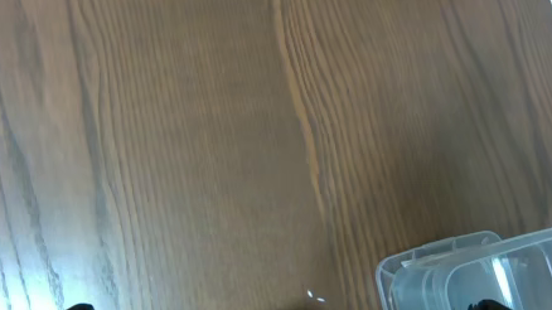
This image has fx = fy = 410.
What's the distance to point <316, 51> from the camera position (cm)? 43.1
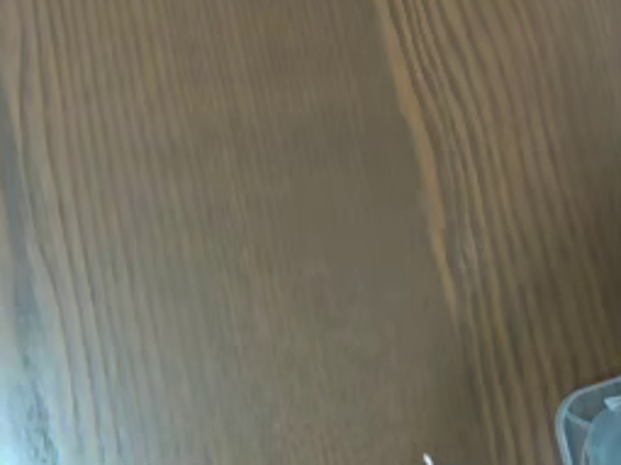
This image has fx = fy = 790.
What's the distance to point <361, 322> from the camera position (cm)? 37.9
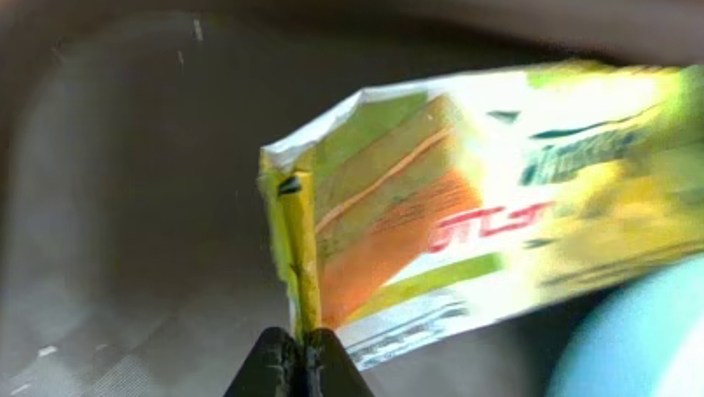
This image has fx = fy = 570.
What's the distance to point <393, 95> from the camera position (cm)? 12.9
